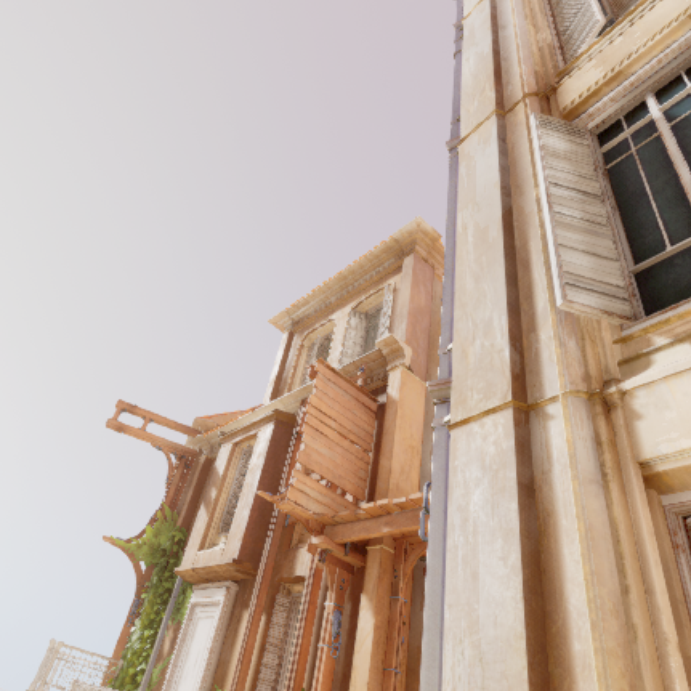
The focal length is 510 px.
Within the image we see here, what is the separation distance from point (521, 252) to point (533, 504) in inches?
84.0

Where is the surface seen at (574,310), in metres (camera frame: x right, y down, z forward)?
(1.44, -0.22, 3.52)

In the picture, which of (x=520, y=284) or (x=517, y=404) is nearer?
(x=517, y=404)

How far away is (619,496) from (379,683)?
642cm

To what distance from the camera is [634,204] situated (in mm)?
4325

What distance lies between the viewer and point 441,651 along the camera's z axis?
307 centimetres

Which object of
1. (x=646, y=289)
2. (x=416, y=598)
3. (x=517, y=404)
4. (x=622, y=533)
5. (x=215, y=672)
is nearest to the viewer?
(x=622, y=533)

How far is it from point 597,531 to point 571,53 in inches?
218

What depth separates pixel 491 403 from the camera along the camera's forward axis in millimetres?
3526

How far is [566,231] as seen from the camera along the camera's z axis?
4.04 meters

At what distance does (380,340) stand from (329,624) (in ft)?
18.6

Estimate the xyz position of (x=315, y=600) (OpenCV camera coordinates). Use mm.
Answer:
(-605, 4648, 9269)

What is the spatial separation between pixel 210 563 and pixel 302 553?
257cm

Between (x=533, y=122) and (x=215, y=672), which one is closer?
(x=533, y=122)

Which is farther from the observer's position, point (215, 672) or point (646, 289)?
point (215, 672)

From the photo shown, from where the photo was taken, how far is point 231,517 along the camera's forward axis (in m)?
12.7

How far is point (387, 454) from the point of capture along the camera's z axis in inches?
392

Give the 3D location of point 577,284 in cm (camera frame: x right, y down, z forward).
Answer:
(153, -40, 368)

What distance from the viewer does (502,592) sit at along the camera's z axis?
2.73 meters

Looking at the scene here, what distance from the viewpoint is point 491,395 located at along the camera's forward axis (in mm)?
3565

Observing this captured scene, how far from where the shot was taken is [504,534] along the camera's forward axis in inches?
115

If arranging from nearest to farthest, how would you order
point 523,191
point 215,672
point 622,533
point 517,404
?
point 622,533 → point 517,404 → point 523,191 → point 215,672

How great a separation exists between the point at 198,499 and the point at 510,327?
13.8m
